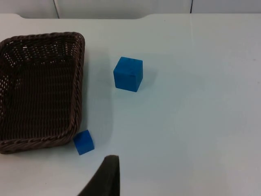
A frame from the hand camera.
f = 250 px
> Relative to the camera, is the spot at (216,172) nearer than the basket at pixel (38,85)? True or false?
True
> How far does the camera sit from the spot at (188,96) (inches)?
20.3 inches
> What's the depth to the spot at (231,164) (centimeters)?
41.1 centimeters
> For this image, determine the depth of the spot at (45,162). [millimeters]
432 millimeters
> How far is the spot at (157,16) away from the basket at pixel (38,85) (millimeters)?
392 millimeters
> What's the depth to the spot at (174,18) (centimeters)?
71.1 centimeters
